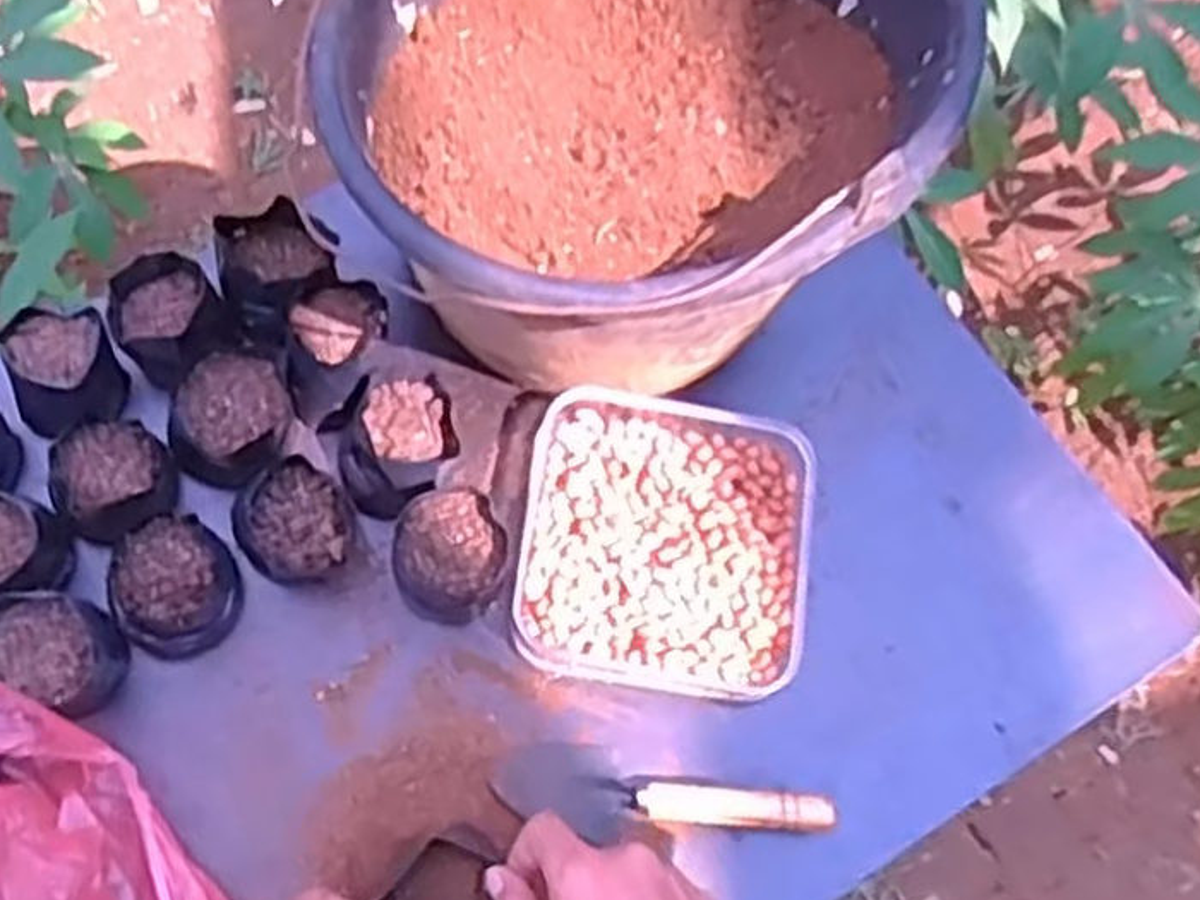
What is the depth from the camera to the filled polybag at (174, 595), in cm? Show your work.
Edge pixels: (175, 514), (174, 660)
Physical size across the line of sight ≈ 7.9 cm
Apparent size = sqrt((175 - 174)^2 + (660 - 514)^2) = 146 px
Focal length ≈ 1250 px
Depth = focal length * physical size / apparent size = 1250 * 7.9 / 146 = 67.6 cm
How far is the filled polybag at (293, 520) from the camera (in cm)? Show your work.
Edge pixels: (293, 455), (293, 586)
Physical size across the line of sight ≈ 7.1 cm
Apparent size = 586 - 455 = 131 px
Depth = focal length * physical size / apparent size = 1250 * 7.1 / 131 = 67.7 cm
